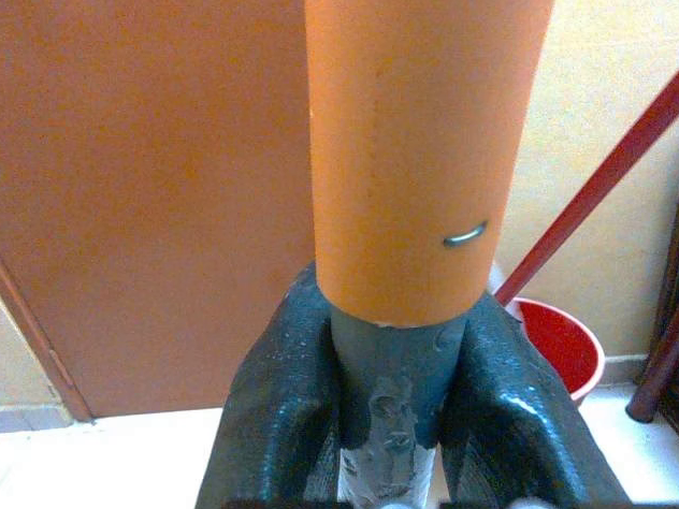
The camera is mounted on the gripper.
Q1. camera to the spot at (646, 456) distance pls
A1. approximately 89.2 centimetres

Q2. The spot at (603, 277) vs the spot at (634, 89), which is nearer the lens?
A2. the spot at (634, 89)

Q3. Compute the depth of the spot at (42, 400) in camera coordinates.
A3. approximately 99.3 centimetres

Q4. What distance separates the spot at (42, 400) from the spot at (330, 271)?
A4. approximately 119.5 centimetres

Q5. Tell me how far into the scene the spot at (43, 354) sits, measured from the camera.
A5. approximately 92.4 centimetres

Q6. In this picture, how far from the camera is the spot at (112, 40)?
A6. approximately 63.3 centimetres

